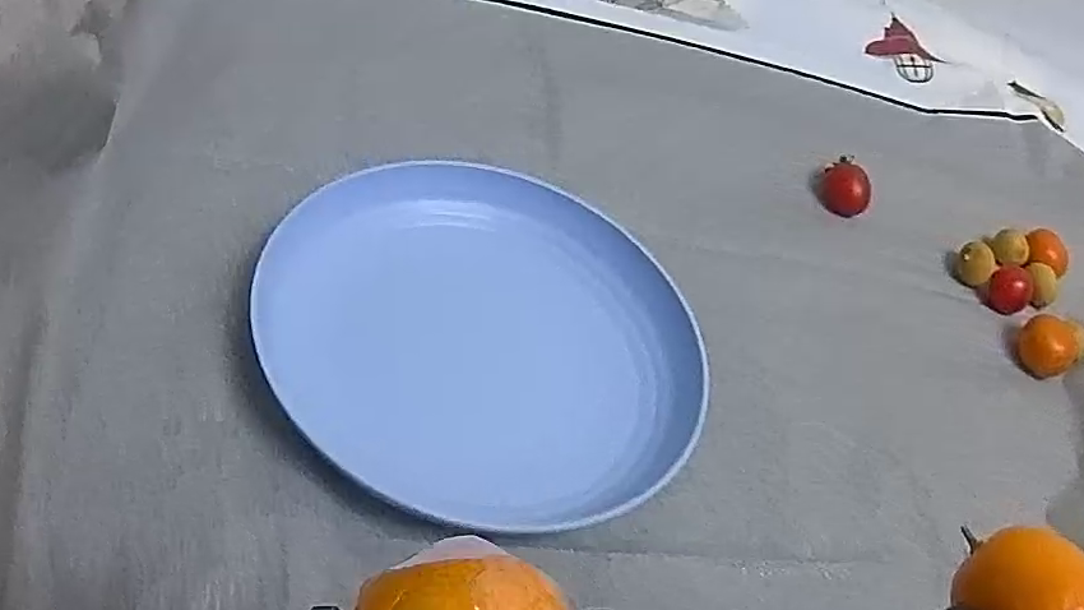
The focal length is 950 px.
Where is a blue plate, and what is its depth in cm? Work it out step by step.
Position in the image: (463, 334)
Opposite edges: (261, 256), (697, 438)
Size in the image = sqrt((697 - 261)^2 + (438 - 256)^2) = 472 px
True size ≈ 19.4 cm
Depth = focal length * true size / size in the image = 950 * 19.4 / 472 = 39.0 cm
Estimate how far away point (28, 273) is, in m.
0.355
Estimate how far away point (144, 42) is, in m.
0.475
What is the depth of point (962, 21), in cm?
69.8
